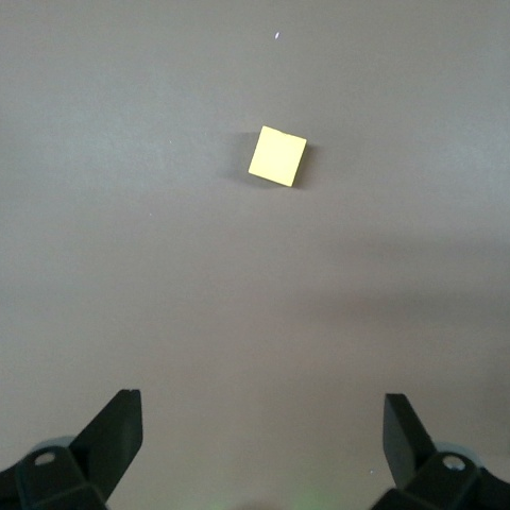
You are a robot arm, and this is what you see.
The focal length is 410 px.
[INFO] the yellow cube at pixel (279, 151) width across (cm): 6
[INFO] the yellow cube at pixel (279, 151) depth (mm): 530
